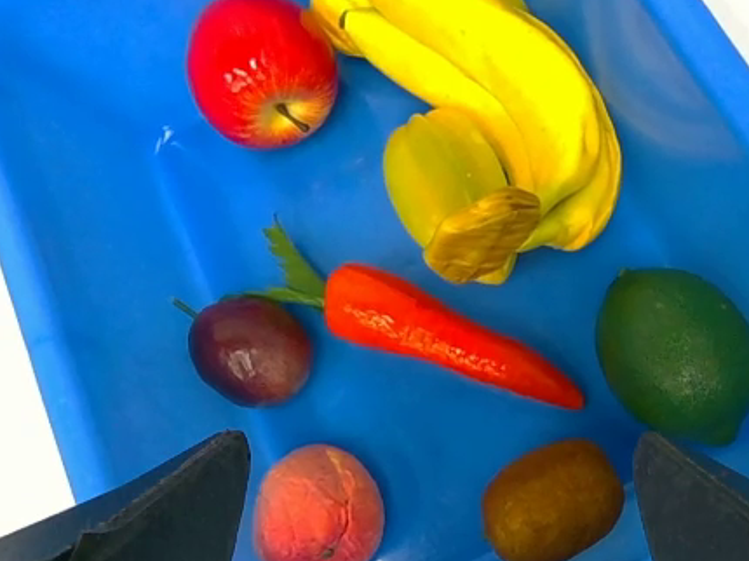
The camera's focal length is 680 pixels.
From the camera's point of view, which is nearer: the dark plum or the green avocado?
the green avocado
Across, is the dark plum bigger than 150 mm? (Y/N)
N
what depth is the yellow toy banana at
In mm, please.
approx. 350 mm
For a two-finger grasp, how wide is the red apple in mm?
approx. 76 mm
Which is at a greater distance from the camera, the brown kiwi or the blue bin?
the blue bin
